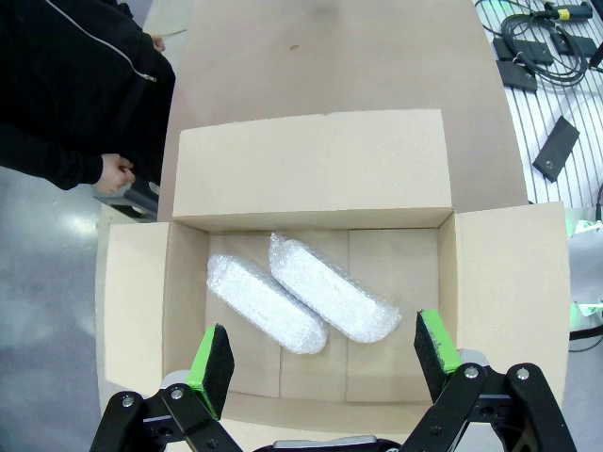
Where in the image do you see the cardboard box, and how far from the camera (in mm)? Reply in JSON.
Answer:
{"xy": [136, 312], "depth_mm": 415}

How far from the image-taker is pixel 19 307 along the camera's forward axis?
1.781 m

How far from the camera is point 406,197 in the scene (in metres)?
0.364

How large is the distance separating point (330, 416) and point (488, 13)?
0.922 metres

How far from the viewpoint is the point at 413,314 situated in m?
0.435

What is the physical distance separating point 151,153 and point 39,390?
2.077 metres

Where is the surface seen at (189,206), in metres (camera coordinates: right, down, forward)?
(-0.142, -0.029, 0.419)

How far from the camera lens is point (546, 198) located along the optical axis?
0.549m

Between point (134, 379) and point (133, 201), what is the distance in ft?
3.134

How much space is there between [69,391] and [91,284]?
72.0 centimetres

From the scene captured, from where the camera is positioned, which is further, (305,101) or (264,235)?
(305,101)

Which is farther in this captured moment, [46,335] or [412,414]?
[46,335]

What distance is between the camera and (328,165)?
0.388 metres

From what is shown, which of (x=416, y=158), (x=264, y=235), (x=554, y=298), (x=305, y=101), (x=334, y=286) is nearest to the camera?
(x=554, y=298)

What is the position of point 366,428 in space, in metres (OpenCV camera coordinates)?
(0.076, 0.230, 0.341)

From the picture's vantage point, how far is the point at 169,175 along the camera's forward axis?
561 millimetres

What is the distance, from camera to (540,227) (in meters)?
0.296

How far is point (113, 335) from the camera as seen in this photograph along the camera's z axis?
0.421 meters
